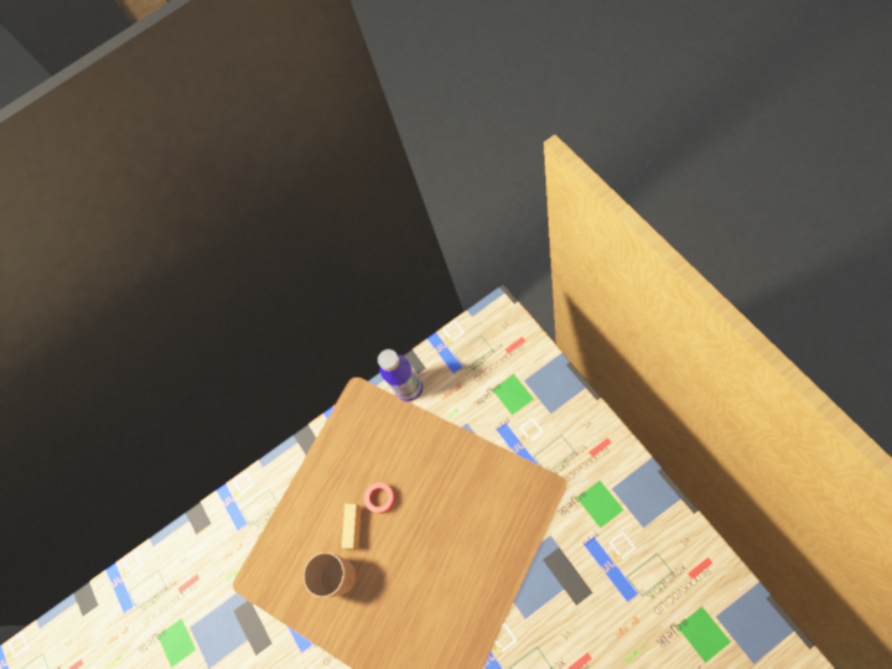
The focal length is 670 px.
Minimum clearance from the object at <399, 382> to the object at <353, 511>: 191 millimetres
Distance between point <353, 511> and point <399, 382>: 222 millimetres
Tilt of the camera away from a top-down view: 24 deg
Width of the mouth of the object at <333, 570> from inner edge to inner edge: 62 millimetres
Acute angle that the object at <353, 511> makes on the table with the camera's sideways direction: 89 deg
